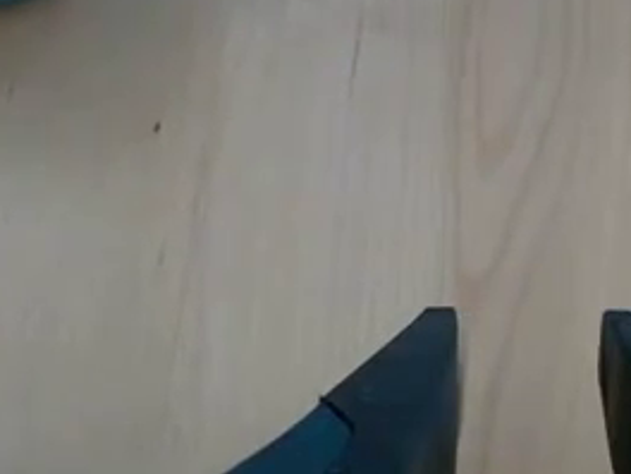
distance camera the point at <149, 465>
13.7cm
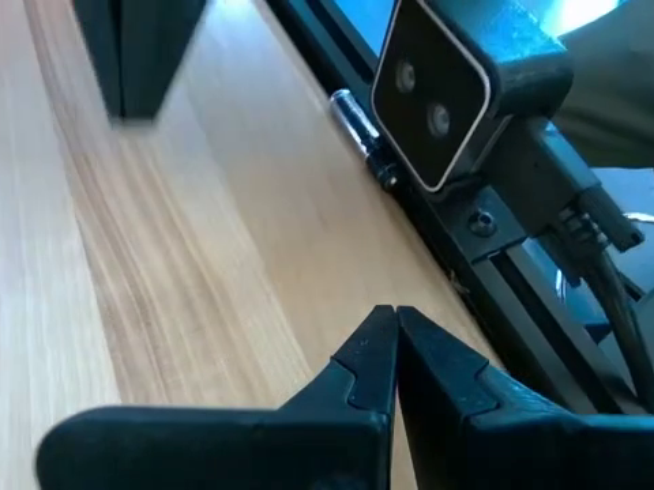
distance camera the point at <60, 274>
12.4cm
